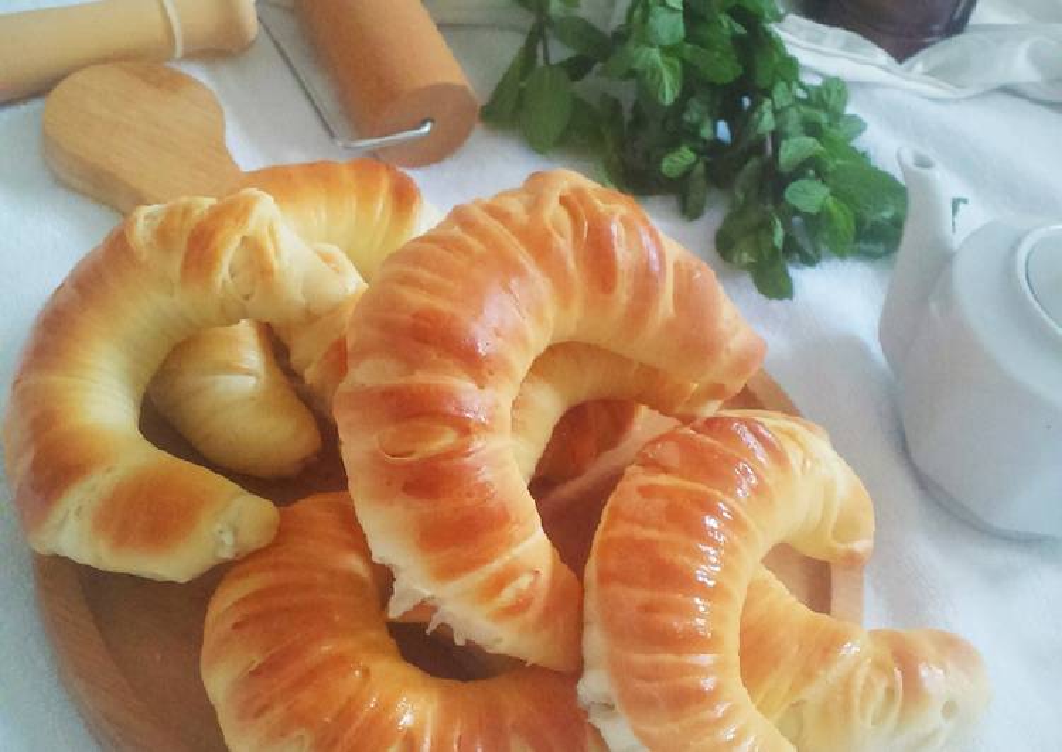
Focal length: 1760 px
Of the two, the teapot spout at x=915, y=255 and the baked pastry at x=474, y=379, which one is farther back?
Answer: In terms of distance to the camera, between the teapot spout at x=915, y=255 and the baked pastry at x=474, y=379 the larger belongs to the teapot spout.
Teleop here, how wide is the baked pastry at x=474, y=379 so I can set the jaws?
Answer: Width-wise, the baked pastry at x=474, y=379 comes in at 3.6 inches.
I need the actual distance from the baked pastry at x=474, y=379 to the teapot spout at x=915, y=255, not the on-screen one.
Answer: Going straight from the baked pastry at x=474, y=379 to the teapot spout at x=915, y=255 covers 6.7 inches.
